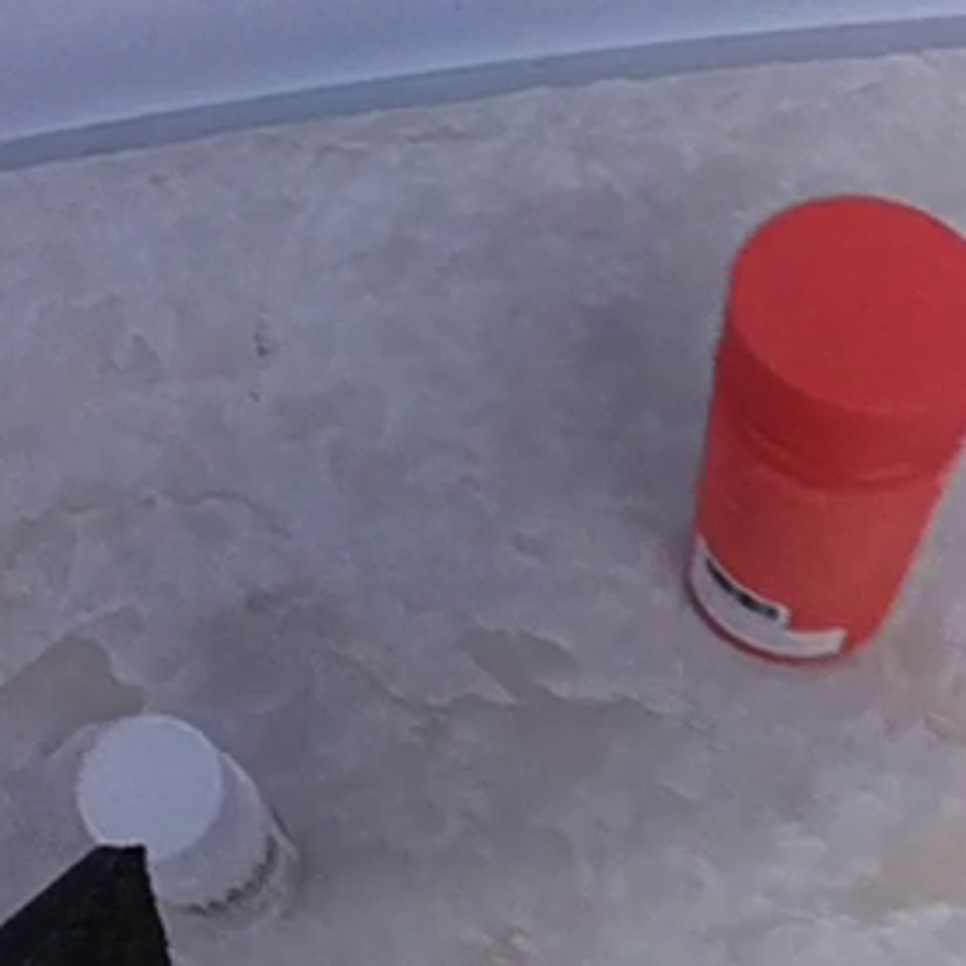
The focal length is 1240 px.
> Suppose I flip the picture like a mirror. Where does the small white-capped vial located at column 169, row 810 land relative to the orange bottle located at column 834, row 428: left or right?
Right.
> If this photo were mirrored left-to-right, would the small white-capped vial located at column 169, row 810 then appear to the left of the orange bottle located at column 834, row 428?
No.
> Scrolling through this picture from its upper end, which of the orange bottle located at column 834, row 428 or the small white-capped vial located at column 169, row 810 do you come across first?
The orange bottle.
